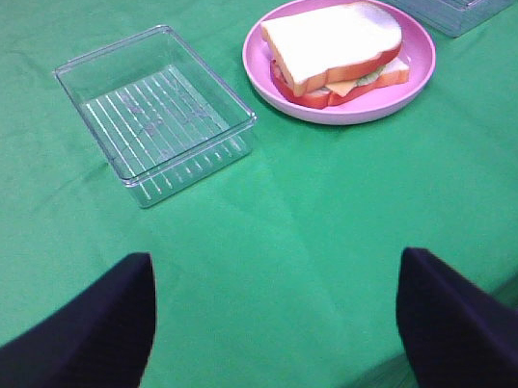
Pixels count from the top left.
depth to the plate located at 377,103 = 0.501 meters
width across the sandwich located at 335,54 = 0.139 meters
the sandwich located at 335,54 to the plate located at 377,103 straight line = 0.069 meters
